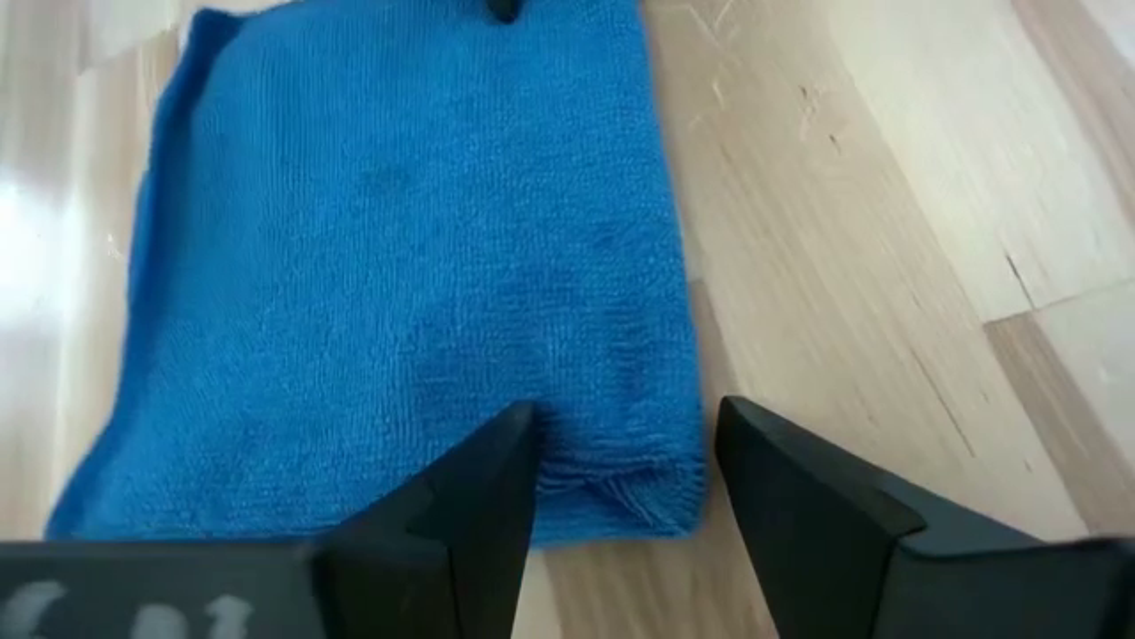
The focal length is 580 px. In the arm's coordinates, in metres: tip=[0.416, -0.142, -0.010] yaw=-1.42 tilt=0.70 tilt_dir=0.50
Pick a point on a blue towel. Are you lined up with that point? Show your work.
Blue towel: at (408, 251)
Spot straight below the gripper: (626, 427)
Error right in the picture: about -0.049 m
Error up in the picture: about 0.042 m
Picture right, in the arm's axes = (cos(yaw), sin(yaw)) = (cos(-1.42), sin(-1.42)) = (0.150, -0.989)
Picture up, in the arm's axes = (-sin(yaw), cos(yaw)) = (0.989, 0.150)
Move = error right * picture right + error up * picture up = -0.049 * (0.150, -0.989) + 0.042 * (0.989, 0.150) = (0.034, 0.055) m
New position = tip + move = (0.416, -0.142) + (0.034, 0.055) = (0.450, -0.087) m
Distance to move = sqrt(0.034^2 + 0.055^2) = 0.065 m
Lined up (within 0.02 m)? 0.065 >= 0.02, so no
